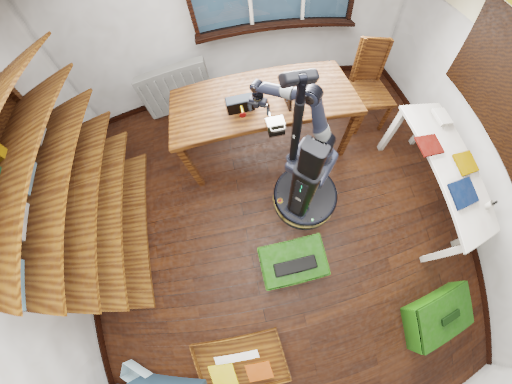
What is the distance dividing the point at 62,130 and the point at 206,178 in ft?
5.00

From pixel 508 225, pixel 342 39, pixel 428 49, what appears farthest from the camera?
pixel 342 39

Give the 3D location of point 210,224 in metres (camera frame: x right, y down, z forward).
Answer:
(-0.449, 0.320, 2.237)

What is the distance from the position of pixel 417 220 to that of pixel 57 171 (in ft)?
10.78

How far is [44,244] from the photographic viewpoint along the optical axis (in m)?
0.99

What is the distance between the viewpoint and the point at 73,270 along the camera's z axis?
1.25 meters

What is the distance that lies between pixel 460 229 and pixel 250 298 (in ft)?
6.26

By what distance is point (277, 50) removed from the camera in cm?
253.2

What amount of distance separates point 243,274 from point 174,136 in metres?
1.35

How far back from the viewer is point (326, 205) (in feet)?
6.43

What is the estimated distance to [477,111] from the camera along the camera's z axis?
56.78 inches

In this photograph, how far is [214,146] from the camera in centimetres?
257.8

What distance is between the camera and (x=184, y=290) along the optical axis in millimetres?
2004

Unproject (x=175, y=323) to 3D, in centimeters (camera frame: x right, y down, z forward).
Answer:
(-77.2, 126.2, 188.1)

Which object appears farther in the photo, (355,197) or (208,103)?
(355,197)

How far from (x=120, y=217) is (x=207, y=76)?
1.74m

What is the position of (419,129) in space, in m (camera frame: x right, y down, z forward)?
(1.473, -0.563, 1.670)

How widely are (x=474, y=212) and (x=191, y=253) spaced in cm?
264.9

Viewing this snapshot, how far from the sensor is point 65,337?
1311 millimetres

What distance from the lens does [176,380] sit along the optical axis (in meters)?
1.52

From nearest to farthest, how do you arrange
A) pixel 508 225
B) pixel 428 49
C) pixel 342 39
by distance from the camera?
pixel 508 225 → pixel 428 49 → pixel 342 39

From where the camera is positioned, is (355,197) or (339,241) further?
(355,197)
